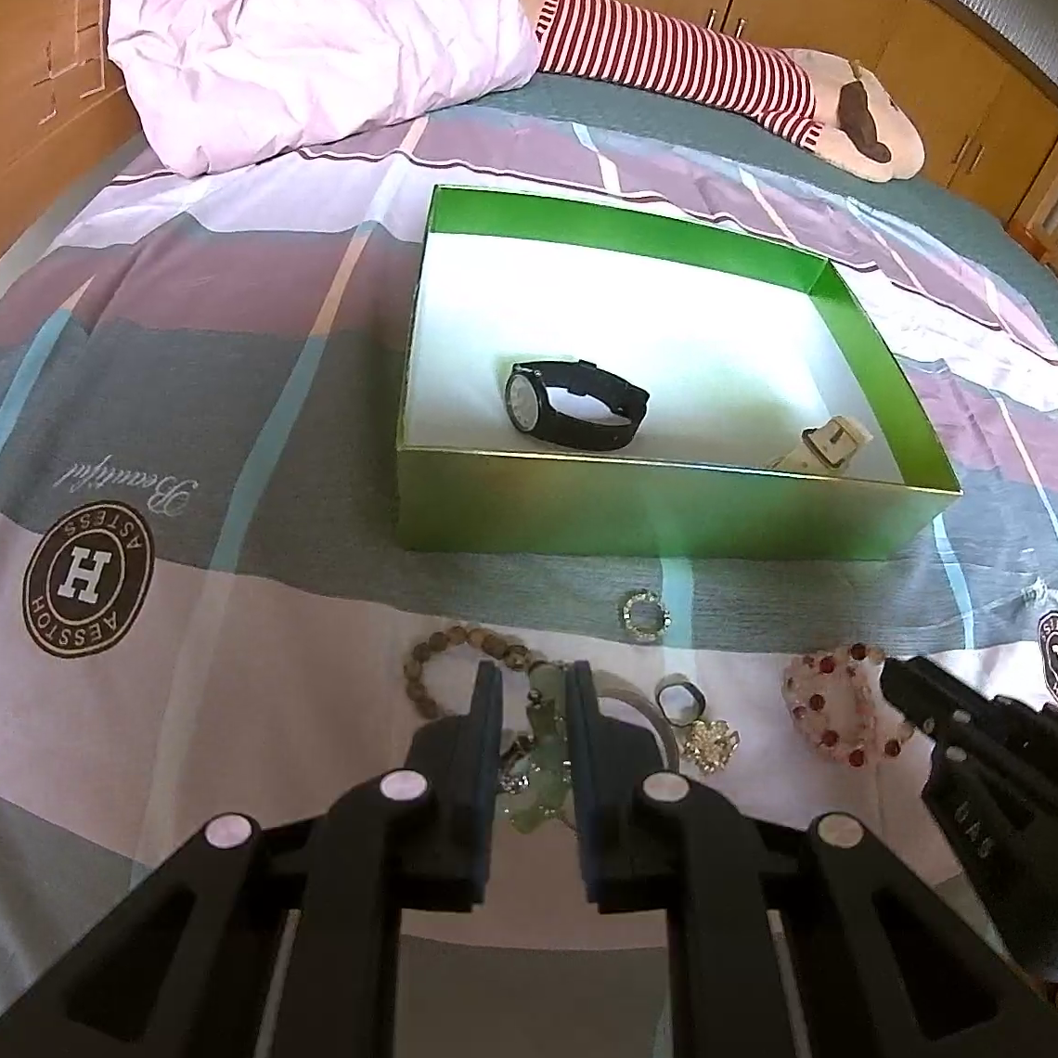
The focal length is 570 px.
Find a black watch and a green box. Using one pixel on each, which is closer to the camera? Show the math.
Black watch: pixel (527, 402), depth: about 27.1 cm
Green box: pixel (522, 276), depth: about 33.8 cm
Comparison: 27.1 < 33.8
Closer to the camera: black watch
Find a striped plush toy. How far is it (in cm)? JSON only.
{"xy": [826, 104], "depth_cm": 68.9}
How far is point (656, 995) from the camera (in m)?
0.159
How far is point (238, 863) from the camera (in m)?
0.060
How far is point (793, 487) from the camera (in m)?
0.214
